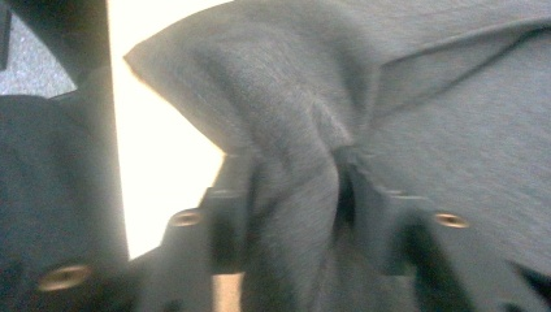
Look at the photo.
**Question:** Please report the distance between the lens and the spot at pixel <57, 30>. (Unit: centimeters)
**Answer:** It's about 25.4 cm away.

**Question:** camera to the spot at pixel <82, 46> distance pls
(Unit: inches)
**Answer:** About 10.5 in from the camera.

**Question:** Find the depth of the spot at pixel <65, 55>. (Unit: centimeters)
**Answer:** That's 27.3 cm.

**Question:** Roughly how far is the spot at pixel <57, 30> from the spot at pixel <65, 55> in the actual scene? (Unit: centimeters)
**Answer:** Close to 2.6 cm.

